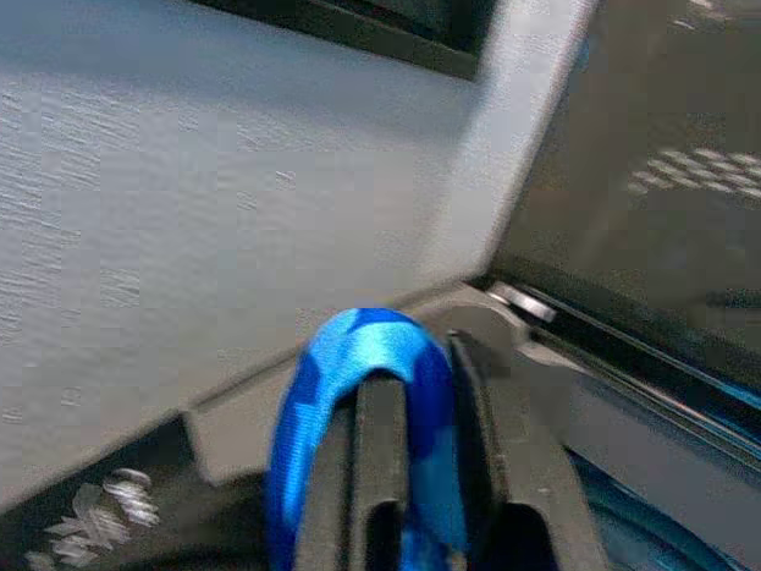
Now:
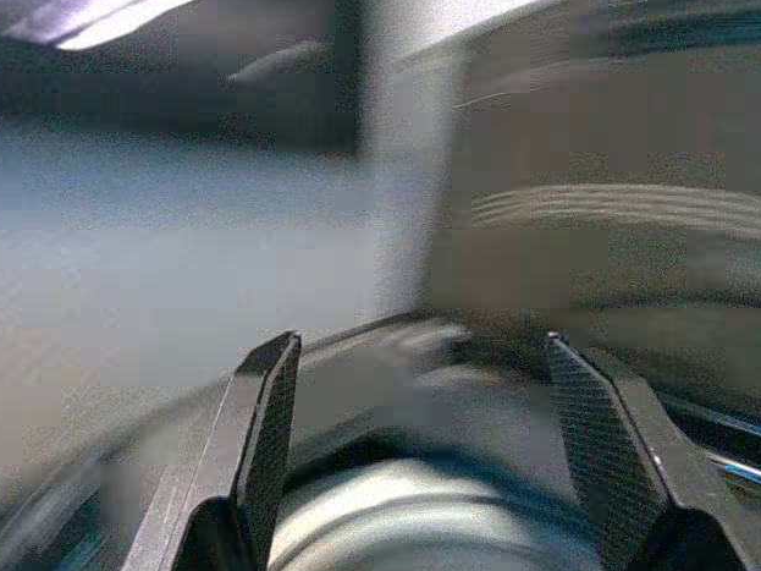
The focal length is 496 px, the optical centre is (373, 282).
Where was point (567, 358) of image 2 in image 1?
on the gripper
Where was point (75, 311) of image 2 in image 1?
[197, 159]
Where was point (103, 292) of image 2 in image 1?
[232, 142]
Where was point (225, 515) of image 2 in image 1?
on the gripper
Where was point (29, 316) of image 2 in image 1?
[148, 153]
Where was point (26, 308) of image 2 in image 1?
[145, 143]
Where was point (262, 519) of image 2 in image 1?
on the gripper
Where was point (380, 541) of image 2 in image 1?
hidden
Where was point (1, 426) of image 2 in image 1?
[99, 281]
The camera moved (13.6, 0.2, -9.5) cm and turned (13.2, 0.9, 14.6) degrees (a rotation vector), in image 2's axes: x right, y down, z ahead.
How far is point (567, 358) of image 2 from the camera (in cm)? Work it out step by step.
In image 1: it moves with the camera, so can't triangulate
Estimated depth ~ 10.1 cm
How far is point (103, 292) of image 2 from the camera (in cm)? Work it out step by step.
In image 1: (232, 142)
Lens distortion: small
With the camera's turn undone = (232, 142) rotated by (-13.2, -0.9, -14.6) degrees = (212, 298)
Disparity in x = 212 - 103 = 109 px
Pixels from centre = 212 - 373 = -161 px
Depth = (focal length * move right - pixels from centre * move ahead) / disparity = (496 * 13.6 - (-161) * (-9.5)) / 109 = (6745.6 - 1529.5) / 109 = 5216.1 / 109 = 47.9 cm
